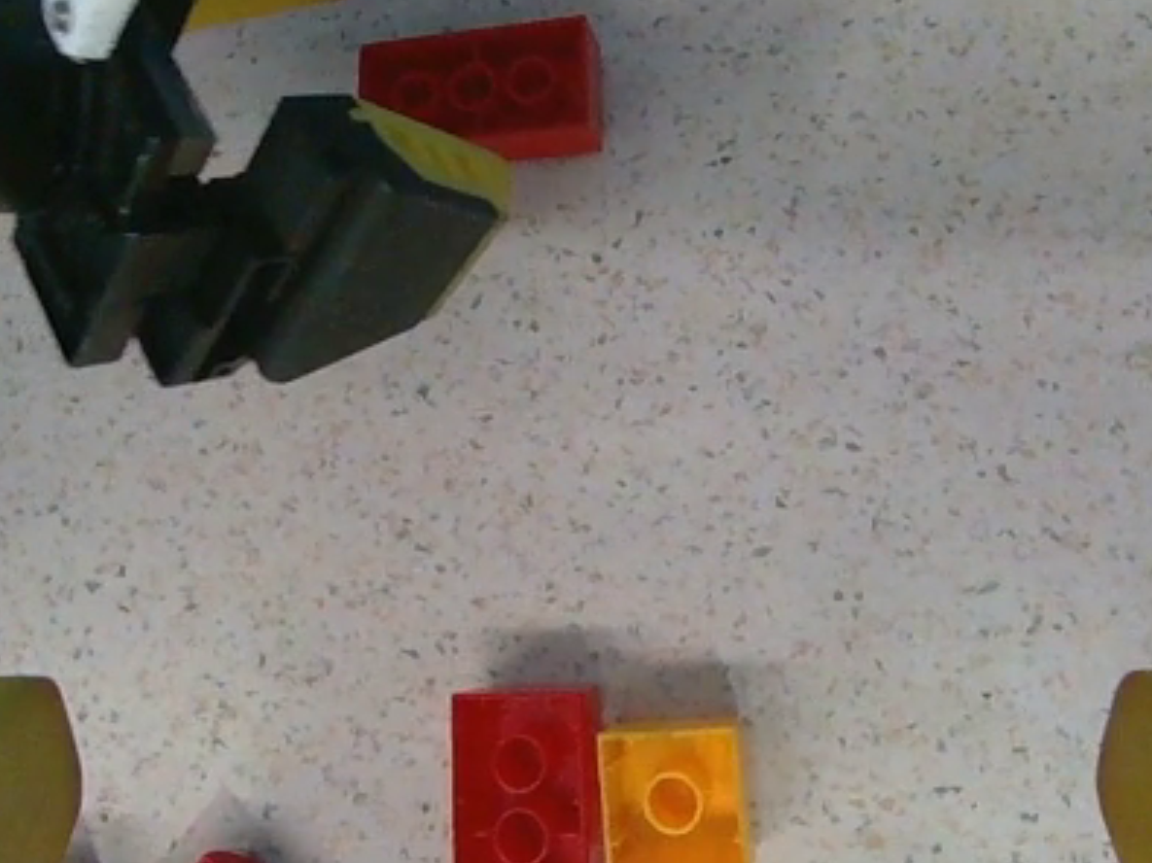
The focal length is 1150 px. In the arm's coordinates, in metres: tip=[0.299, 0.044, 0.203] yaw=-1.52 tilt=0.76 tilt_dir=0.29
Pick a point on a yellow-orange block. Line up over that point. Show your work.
Yellow-orange block: pixel (675, 806)
Spot straight below the gripper: (755, 662)
Error right in the image ≈ -0.018 m
Error up in the image ≈ -0.031 m
Image right, in the arm's axes = (cos(yaw), sin(yaw)) = (cos(-1.52), sin(-1.52)) = (0.051, -0.999)
Image up, in the arm's axes = (-sin(yaw), cos(yaw)) = (0.999, 0.051)
Move = error right × image right + error up × image up = -0.018 × (0.051, -0.999) + (-0.031) × (0.999, 0.051) = (-0.032, 0.016) m
Goal = tip + move = (0.299, 0.044) + (-0.032, 0.016) = (0.267, 0.060) m
Distance to move = √((-0.032)² + 0.016²) = 0.036 m
Lined up already (within 0.02 m)? 0.036 ≥ 0.02, so no
